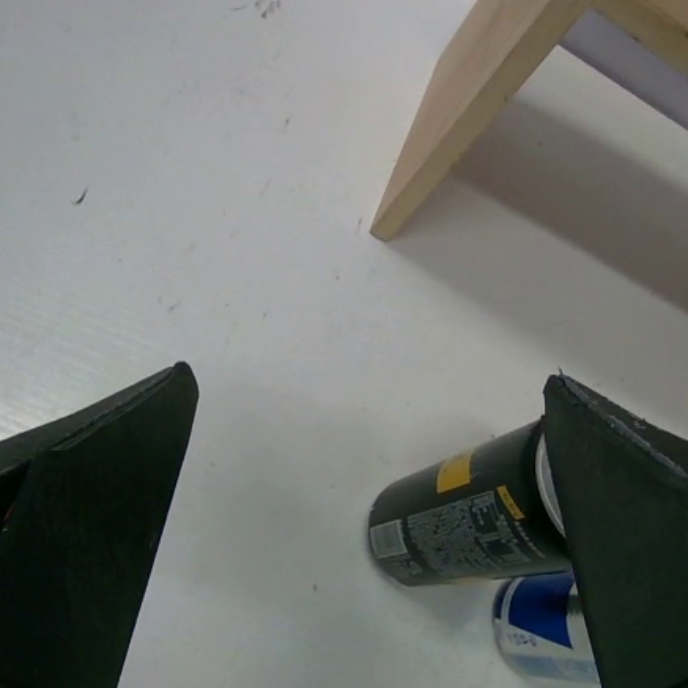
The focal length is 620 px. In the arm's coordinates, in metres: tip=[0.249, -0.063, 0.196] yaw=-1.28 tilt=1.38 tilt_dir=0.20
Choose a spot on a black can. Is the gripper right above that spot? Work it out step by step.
Black can: pixel (476, 515)
Going straight down, the gripper lands at: (210, 508)
Gap right in the image ≈ 0.082 m
Gap up in the image ≈ -0.012 m
Image right, in the arm's axes = (cos(yaw), sin(yaw)) = (cos(-1.28), sin(-1.28)) = (0.287, -0.958)
Image up, in the arm's axes = (-sin(yaw), cos(yaw)) = (0.958, 0.287)
Move = gap right * image right + gap up * image up = 0.082 * (0.287, -0.958) + (-0.012) * (0.958, 0.287) = (0.012, -0.082) m
New position = tip + move = (0.249, -0.063) + (0.012, -0.082) = (0.261, -0.145) m
Distance to move = sqrt(0.012^2 + (-0.082)^2) = 0.083 m
Lined up (within 0.02 m)? 0.083 >= 0.02, so no
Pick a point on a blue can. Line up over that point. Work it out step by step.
Blue can: pixel (542, 633)
Going straight down, the gripper lands at: (210, 508)
Gap right in the image ≈ 0.158 m
Gap up in the image ≈ -0.054 m
Image right, in the arm's axes = (cos(yaw), sin(yaw)) = (cos(-1.28), sin(-1.28)) = (0.287, -0.958)
Image up, in the arm's axes = (-sin(yaw), cos(yaw)) = (0.958, 0.287)
Move = gap right * image right + gap up * image up = 0.158 * (0.287, -0.958) + (-0.054) * (0.958, 0.287) = (-0.006, -0.167) m
New position = tip + move = (0.249, -0.063) + (-0.006, -0.167) = (0.243, -0.230) m
Distance to move = sqrt((-0.006)^2 + (-0.167)^2) = 0.167 m
Already lined up (within 0.02 m)? 0.167 >= 0.02, so no
